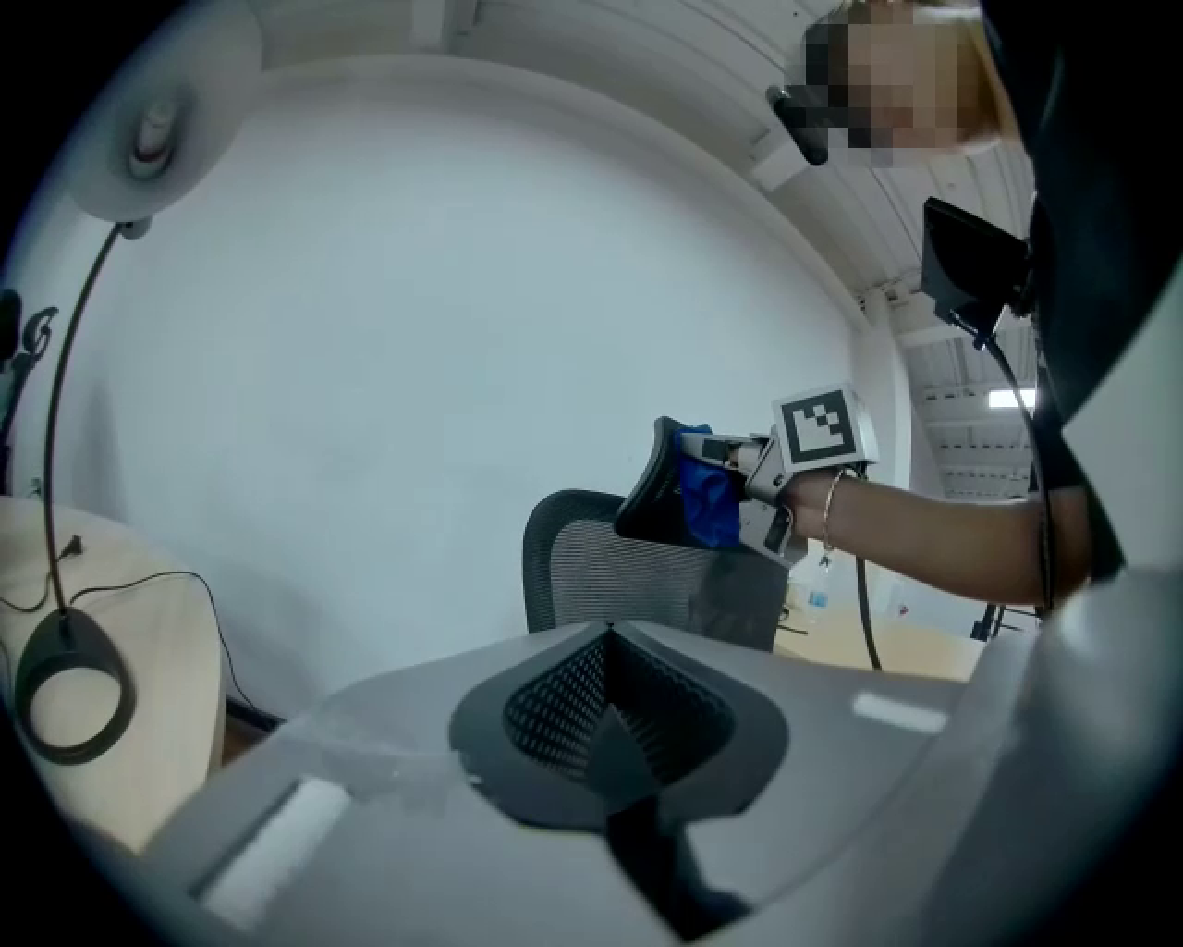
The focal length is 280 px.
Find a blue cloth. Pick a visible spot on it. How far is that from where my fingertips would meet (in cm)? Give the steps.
Where the fingertips would meet: pixel (615, 605), depth ~ 11.0 cm
Blue cloth: pixel (708, 498), depth ~ 28.2 cm
Forward = object depth - fingertip depth = 28.2 - 11.0 = 17.2 cm
Right of the fingertips ~ 11.1 cm
Down from the fingertips ~ -3.1 cm
Total distance = sqrt(forward**2 + right**2 + down**2) = sqrt(17.2**2 + 11.1**2 + (-3.1)**2) = 20.7 cm
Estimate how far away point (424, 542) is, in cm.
58.5
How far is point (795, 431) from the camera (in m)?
0.20
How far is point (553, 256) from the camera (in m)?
0.68
